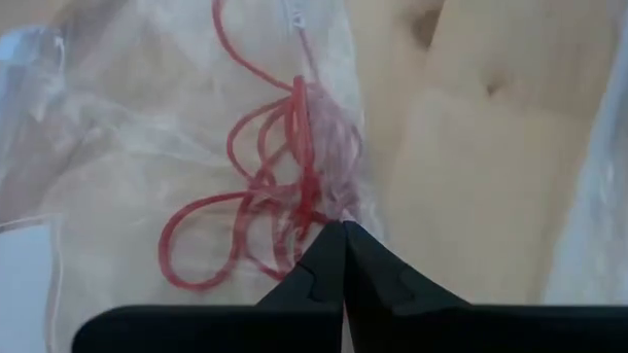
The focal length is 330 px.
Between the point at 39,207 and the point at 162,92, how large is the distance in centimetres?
6.7

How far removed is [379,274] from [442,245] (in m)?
0.06

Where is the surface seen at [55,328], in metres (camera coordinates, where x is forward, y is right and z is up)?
(0.110, -0.088, -0.052)

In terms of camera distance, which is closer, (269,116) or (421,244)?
(421,244)

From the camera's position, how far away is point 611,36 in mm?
149

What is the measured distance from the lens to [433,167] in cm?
12.7

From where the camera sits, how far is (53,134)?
0.457 feet

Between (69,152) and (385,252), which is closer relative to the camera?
(385,252)

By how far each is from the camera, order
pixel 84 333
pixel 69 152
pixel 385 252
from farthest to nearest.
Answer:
pixel 69 152, pixel 385 252, pixel 84 333

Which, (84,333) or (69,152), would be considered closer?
(84,333)

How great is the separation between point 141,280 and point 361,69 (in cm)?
12.2

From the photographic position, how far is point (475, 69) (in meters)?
0.15

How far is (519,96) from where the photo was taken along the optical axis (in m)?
0.14

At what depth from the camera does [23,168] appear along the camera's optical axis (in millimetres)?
134

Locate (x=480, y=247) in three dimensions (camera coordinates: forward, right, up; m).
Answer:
(0.113, 0.057, -0.024)

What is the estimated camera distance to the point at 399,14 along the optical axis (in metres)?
0.16

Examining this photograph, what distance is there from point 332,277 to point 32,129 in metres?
0.15

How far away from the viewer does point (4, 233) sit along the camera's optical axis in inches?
4.89

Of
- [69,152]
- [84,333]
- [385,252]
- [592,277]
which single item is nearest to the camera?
[84,333]

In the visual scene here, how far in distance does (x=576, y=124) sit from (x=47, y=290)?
20.9cm

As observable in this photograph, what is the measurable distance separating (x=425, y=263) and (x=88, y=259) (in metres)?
0.12

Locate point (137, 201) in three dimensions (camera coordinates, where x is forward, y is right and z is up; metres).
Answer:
(0.128, -0.068, -0.010)

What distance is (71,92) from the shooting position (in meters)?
0.15
